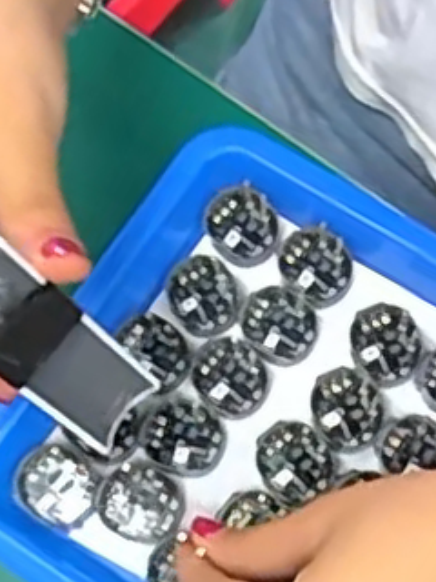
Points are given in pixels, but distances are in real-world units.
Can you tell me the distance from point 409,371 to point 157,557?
10.9 cm

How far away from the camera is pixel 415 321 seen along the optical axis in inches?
14.55

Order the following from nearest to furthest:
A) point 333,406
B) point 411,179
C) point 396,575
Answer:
point 396,575 < point 333,406 < point 411,179

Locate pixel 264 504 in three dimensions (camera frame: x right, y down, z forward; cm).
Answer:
(1.6, 7.3, 36.1)

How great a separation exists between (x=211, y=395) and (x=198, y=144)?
3.64 inches

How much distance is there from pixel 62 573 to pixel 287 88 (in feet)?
0.907

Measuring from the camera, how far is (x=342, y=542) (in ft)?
0.959

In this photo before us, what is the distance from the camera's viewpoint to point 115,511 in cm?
36.6

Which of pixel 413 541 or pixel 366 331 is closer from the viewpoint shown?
pixel 413 541

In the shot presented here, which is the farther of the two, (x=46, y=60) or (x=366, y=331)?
(x=366, y=331)

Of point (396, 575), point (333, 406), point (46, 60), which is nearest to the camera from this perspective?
point (396, 575)

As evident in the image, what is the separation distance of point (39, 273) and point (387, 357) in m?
0.147

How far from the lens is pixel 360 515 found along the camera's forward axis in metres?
0.296

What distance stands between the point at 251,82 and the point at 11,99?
277 millimetres

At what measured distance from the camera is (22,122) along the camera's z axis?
299 mm

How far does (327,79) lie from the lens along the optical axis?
0.506m

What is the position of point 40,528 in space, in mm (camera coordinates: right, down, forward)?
(-60, 81, 366)

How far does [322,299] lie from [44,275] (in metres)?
0.136

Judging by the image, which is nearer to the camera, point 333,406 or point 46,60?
point 46,60

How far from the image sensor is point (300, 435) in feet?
1.206

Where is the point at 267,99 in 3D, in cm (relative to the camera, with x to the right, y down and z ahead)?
(2.6, -9.9, 54.6)

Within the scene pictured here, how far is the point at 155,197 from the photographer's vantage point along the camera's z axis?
38.8 cm

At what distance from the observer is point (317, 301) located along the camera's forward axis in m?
0.385
